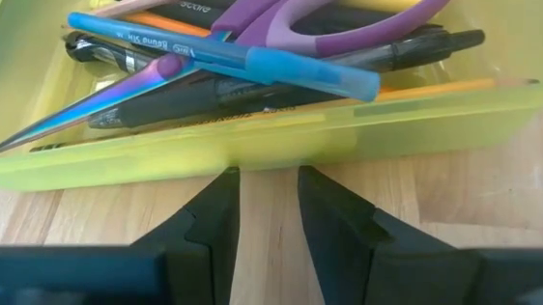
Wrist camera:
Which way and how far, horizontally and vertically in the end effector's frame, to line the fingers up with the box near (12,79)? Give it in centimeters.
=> Left 12.0 cm, up 2.7 cm
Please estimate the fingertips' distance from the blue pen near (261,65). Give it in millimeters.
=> Roughly 44 mm
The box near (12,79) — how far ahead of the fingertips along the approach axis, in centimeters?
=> Roughly 5.0 cm
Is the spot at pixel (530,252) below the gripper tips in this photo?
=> Yes
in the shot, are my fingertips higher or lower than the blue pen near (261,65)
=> Lower
